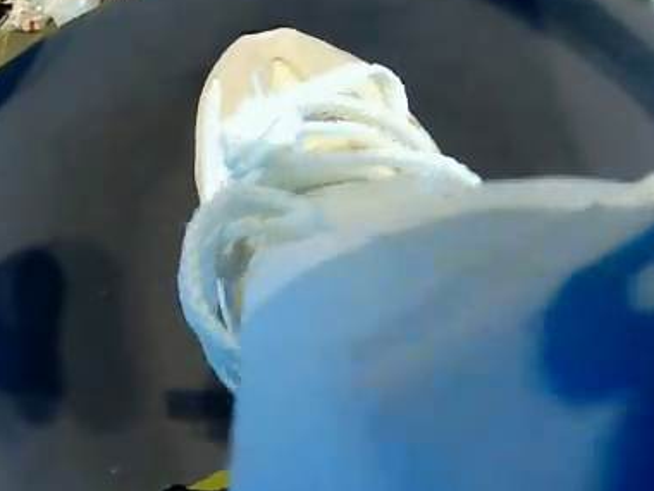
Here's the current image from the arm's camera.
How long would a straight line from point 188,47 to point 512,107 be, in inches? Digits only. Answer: 7.9
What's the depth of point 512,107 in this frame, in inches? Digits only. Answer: 7.3
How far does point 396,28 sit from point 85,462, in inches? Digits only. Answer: 13.0
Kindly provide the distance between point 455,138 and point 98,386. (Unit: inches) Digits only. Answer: 9.4
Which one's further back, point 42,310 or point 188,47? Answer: point 188,47
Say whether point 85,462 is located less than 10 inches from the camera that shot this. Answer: Yes.
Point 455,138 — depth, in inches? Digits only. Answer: 7.2
